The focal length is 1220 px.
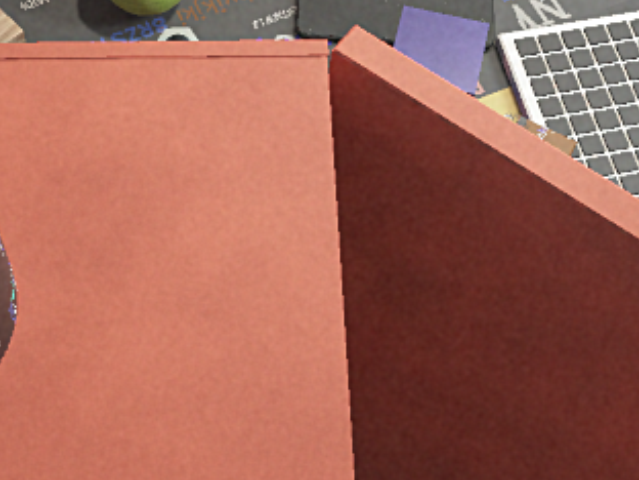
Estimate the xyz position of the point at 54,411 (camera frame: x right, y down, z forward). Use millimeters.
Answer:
(-77, 50, 352)

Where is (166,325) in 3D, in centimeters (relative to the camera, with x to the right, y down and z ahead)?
(-4.6, 2.6, 36.6)

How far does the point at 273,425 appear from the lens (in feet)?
1.165

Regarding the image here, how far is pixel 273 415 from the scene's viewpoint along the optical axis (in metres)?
0.357

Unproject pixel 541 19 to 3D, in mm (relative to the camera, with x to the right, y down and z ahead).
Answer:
(178, -178, 999)

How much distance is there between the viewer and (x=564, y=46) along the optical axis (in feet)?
3.186

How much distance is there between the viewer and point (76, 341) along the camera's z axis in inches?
14.25

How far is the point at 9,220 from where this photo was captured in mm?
378

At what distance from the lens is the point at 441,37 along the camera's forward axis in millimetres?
905

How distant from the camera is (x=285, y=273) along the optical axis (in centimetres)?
37.7

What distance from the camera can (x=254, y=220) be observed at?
385mm

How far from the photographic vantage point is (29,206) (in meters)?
0.381
